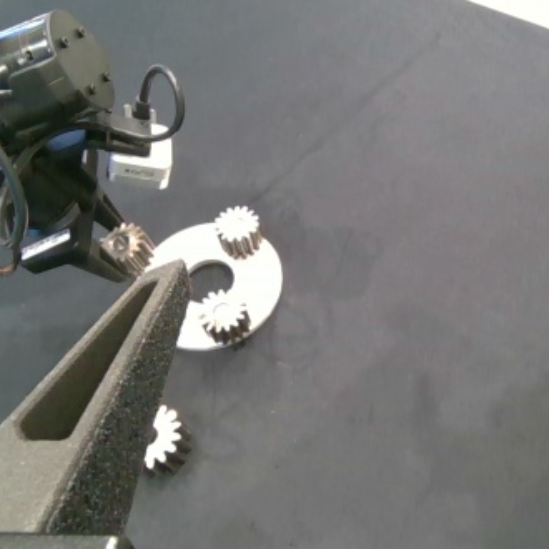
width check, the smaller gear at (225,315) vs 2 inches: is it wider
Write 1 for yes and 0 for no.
0
